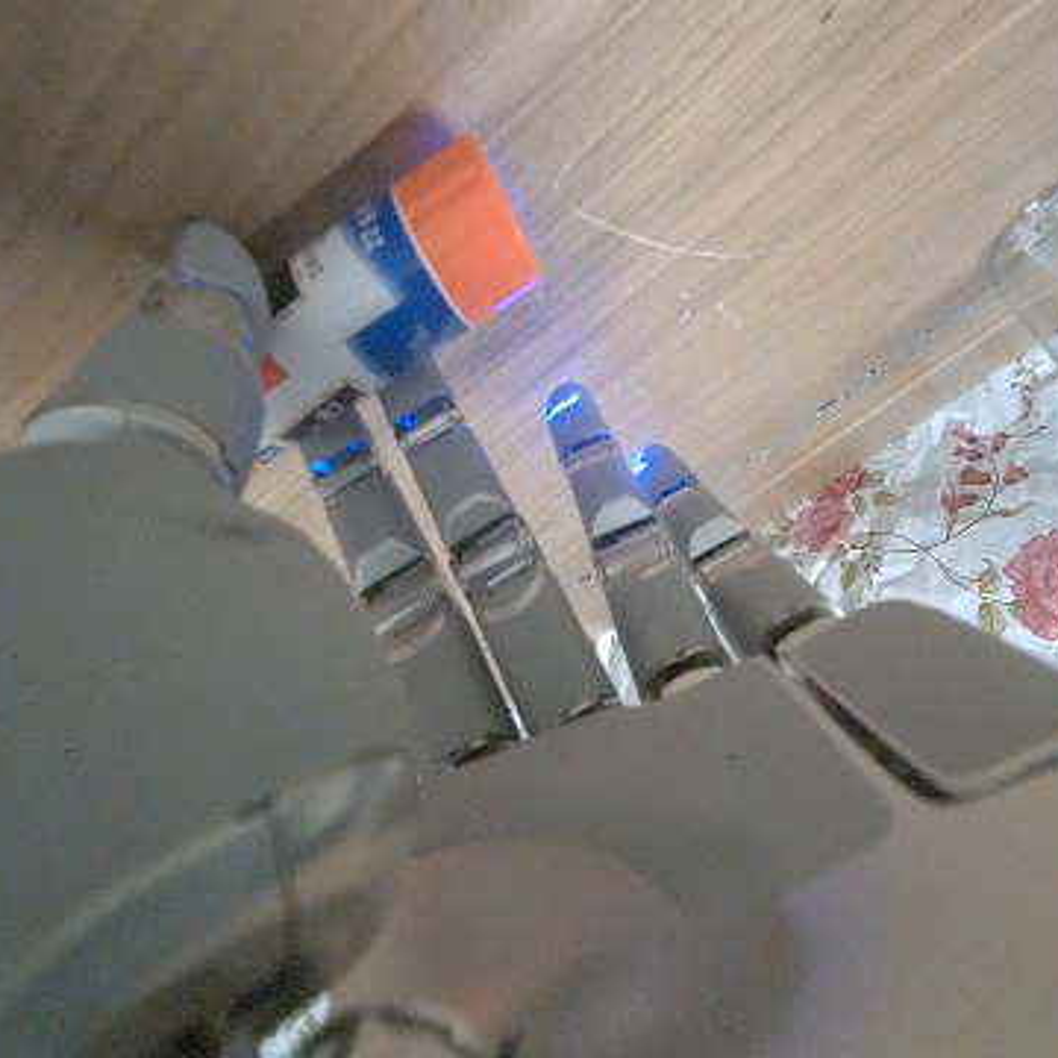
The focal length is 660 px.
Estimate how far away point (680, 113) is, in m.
0.155
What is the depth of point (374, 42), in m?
0.109
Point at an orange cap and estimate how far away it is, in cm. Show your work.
Location: (454, 204)
Edge pixels: (425, 254), (510, 207)
Size in the image = sqrt((510 - 425)^2 + (254 - 207)^2) = 97 px
True size ≈ 1.7 cm
Depth = focal length * true size / size in the image = 660 * 1.7 / 97 = 11.6 cm
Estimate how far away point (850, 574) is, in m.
0.630
